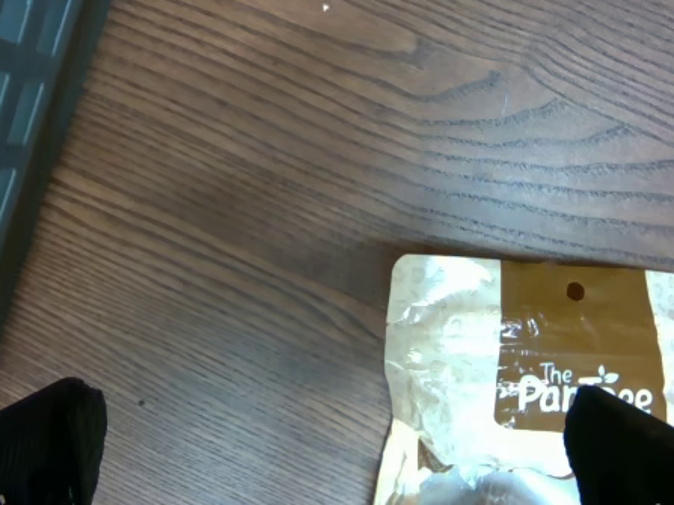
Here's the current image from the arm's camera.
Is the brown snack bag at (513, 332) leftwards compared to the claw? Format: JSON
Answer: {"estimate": false}
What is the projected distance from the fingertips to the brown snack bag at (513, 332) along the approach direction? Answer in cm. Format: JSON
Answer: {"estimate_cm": 8.4}
